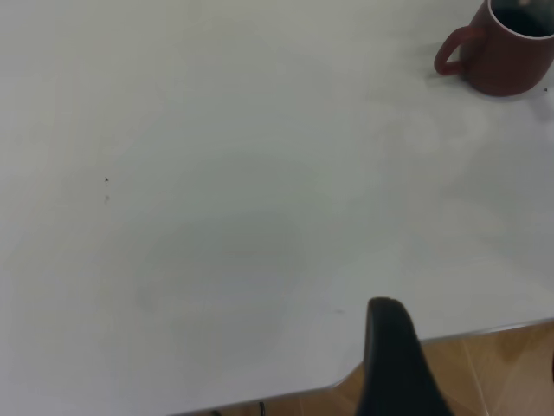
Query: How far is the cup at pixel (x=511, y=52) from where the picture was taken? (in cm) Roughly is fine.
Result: 50
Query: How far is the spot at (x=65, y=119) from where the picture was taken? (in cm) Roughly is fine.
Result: 56
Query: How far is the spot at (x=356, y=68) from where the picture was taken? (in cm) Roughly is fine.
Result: 59
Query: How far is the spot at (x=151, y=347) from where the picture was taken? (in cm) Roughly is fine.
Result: 46
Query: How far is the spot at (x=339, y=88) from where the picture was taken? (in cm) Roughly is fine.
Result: 57
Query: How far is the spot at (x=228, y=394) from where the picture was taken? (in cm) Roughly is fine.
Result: 44
